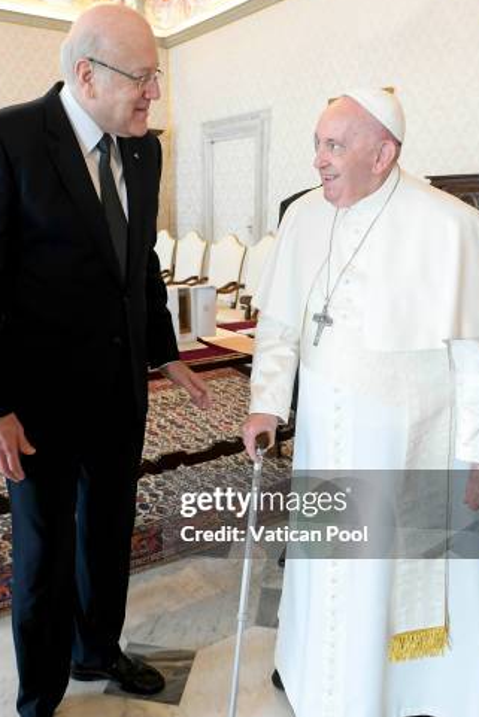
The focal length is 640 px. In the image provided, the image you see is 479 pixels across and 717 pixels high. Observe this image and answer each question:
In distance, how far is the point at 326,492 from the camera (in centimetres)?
190

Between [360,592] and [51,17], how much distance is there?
1050 cm

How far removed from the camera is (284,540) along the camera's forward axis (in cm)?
340

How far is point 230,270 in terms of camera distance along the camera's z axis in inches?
339

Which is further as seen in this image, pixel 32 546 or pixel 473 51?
pixel 473 51

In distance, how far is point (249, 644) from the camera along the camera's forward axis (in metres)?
2.50

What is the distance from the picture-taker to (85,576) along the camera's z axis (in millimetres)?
2127

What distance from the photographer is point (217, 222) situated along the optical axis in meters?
10.4

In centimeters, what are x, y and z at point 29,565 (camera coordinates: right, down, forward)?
(-60, 59, 180)

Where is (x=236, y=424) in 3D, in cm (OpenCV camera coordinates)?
(-2, 51, 494)

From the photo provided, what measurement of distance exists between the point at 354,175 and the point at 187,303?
184 centimetres

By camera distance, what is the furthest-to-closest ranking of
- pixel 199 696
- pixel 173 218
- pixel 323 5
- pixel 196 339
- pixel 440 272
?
pixel 173 218 > pixel 323 5 > pixel 196 339 > pixel 199 696 > pixel 440 272

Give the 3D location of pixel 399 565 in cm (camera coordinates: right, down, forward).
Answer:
(46, 60, 186)

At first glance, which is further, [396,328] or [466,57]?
[466,57]

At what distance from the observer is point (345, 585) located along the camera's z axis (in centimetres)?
184

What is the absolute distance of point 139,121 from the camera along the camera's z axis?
67.2 inches

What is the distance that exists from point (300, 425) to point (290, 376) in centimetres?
16

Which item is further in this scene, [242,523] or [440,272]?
[242,523]

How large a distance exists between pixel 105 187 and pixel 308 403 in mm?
845

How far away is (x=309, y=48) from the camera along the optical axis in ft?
26.3

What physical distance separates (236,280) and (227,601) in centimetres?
605

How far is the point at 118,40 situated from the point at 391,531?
4.95ft

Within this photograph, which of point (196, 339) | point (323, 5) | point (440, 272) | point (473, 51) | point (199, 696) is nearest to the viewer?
point (440, 272)
